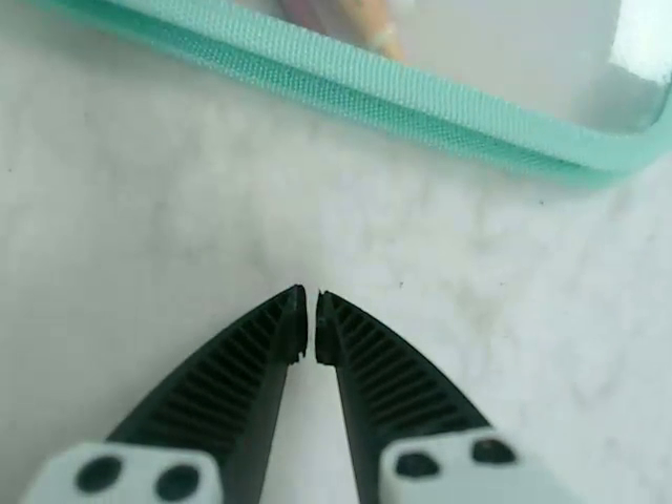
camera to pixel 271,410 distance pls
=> 4.3 inches.
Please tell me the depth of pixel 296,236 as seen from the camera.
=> 6.6 inches.
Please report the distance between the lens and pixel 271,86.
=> 6.4 inches.
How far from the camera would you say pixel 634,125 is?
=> 7.1 inches.
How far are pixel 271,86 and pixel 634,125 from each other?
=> 5.4 inches.
